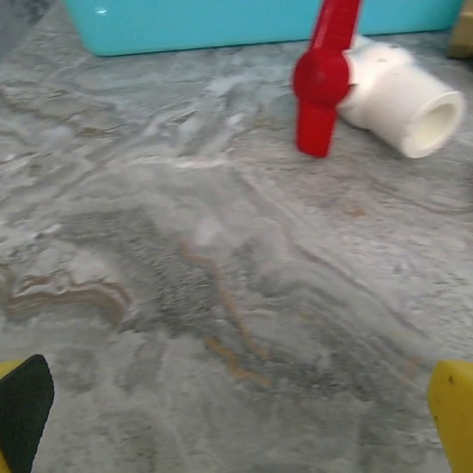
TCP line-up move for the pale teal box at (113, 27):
0.075m left, 0.087m up
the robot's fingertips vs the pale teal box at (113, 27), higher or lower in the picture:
lower
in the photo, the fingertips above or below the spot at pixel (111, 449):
above
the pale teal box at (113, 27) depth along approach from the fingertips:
0.201m
